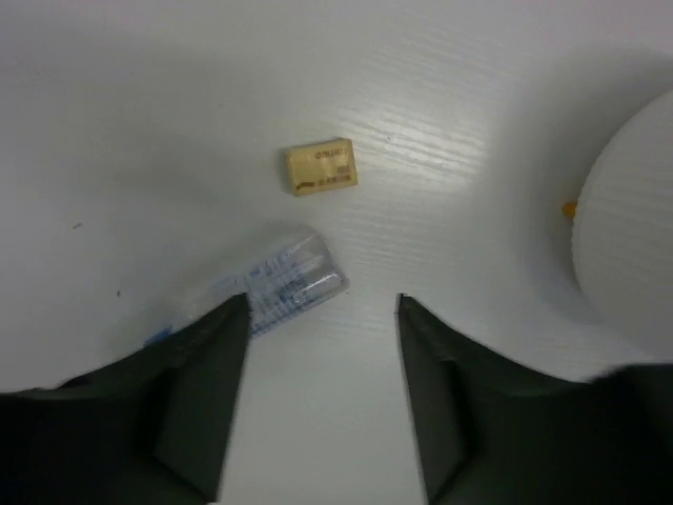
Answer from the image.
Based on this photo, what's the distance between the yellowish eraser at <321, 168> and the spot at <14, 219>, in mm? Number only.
151
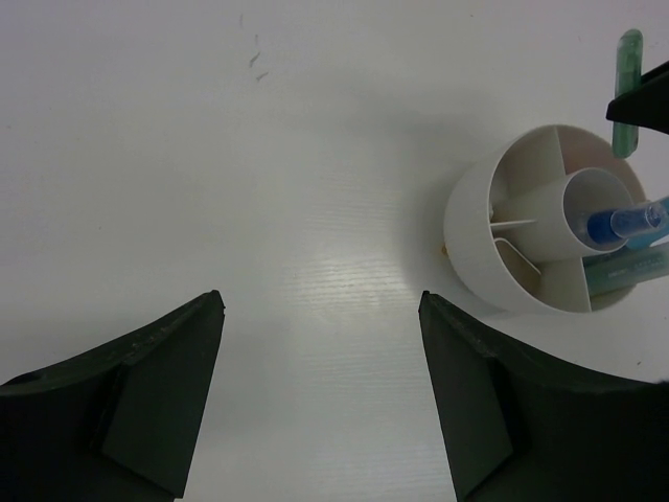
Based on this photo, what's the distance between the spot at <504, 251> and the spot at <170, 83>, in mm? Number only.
316
